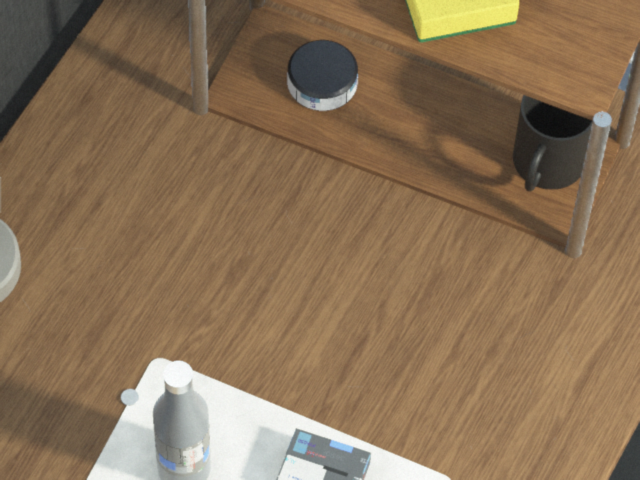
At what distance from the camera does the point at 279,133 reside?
2995 millimetres

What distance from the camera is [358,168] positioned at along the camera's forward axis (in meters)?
2.982

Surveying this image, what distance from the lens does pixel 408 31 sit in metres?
2.733

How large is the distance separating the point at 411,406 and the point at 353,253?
208mm

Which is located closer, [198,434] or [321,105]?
[198,434]

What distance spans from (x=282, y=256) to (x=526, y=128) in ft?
1.053

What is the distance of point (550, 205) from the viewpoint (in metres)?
2.953

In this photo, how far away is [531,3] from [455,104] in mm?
291

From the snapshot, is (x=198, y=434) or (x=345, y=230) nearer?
(x=198, y=434)

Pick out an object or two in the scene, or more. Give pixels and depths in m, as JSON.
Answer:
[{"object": "mug", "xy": [549, 145], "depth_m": 2.880}, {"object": "coin", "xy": [130, 397], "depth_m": 2.823}]

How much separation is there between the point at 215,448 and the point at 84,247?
0.302 m

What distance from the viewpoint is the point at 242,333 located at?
287.0cm

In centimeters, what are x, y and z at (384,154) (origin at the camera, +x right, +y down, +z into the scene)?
(7.7, -10.2, 298.3)

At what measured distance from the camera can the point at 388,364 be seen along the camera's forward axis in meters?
2.854

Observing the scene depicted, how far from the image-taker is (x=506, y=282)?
2.910m

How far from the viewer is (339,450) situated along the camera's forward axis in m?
2.766

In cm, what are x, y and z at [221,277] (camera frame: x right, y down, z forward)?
(-11.5, 4.4, 290.6)

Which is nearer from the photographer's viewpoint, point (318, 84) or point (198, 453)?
point (198, 453)
